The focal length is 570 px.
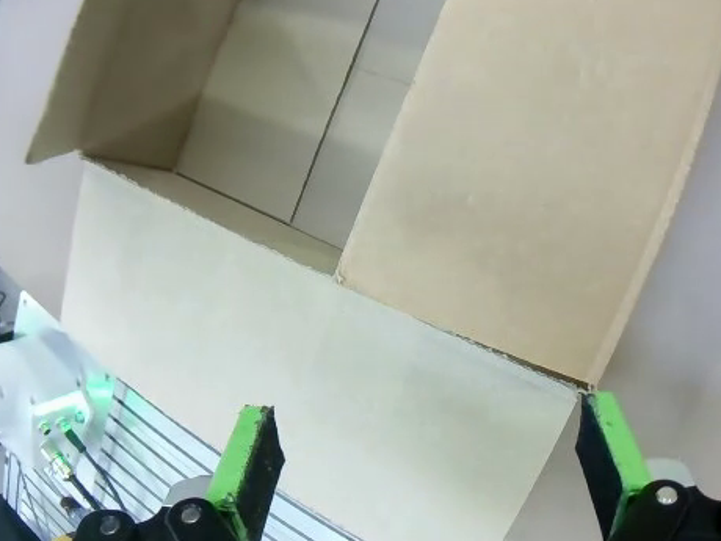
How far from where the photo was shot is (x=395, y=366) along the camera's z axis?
0.275m

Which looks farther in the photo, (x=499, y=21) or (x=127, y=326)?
(x=127, y=326)

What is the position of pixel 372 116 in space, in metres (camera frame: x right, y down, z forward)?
(0.007, -0.105, 0.379)

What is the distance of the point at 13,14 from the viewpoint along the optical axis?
0.573 m

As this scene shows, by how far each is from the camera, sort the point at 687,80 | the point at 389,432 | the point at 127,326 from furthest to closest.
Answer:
the point at 127,326
the point at 389,432
the point at 687,80

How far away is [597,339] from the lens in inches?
8.97

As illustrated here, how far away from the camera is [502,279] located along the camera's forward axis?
0.748ft

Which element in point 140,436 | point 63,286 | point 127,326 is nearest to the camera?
point 127,326

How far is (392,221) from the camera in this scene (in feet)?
0.747

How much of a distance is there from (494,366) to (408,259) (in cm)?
6.9

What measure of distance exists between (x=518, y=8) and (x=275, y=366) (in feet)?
0.706

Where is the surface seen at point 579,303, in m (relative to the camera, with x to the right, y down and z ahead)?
(0.091, 0.014, 0.226)

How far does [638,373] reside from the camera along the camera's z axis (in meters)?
0.316

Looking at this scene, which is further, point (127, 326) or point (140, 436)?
point (140, 436)

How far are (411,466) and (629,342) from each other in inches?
6.07

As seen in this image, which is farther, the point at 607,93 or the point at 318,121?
the point at 318,121

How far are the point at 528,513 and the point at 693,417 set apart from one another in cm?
12.4

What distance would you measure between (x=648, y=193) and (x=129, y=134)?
1.143 ft

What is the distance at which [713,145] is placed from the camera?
0.961 feet

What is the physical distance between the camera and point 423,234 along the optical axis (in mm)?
227

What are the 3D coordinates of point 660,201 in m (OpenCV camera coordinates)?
(0.126, -0.029, 0.215)

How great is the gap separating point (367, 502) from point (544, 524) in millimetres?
136

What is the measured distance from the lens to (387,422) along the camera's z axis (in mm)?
278
